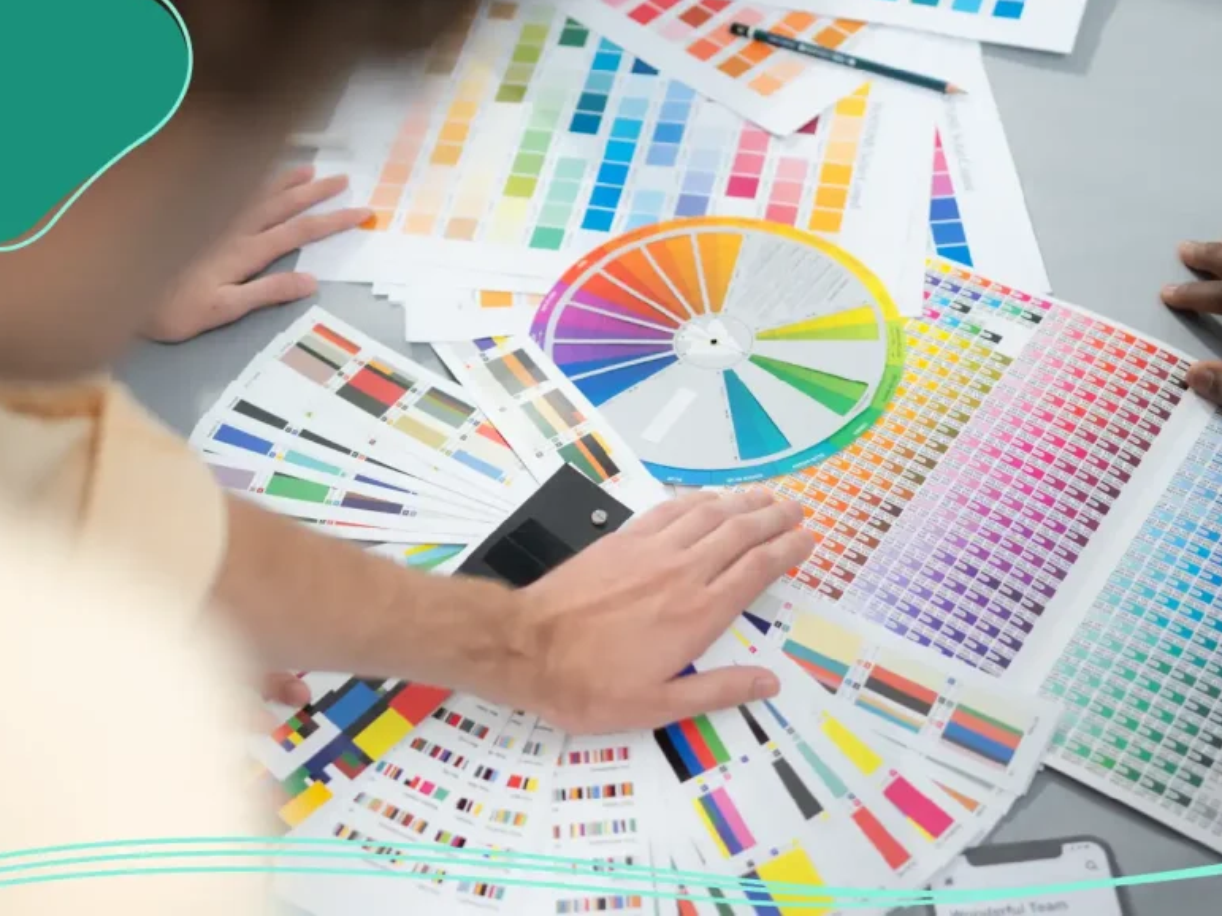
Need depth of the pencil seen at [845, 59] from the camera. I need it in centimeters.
Maybe 121.3 cm.
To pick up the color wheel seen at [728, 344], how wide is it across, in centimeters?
About 22.3 cm, judging by the image.
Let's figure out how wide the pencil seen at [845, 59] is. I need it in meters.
My estimate is 0.008 m.
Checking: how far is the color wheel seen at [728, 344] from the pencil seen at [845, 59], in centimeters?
Estimated: 26.3 cm.
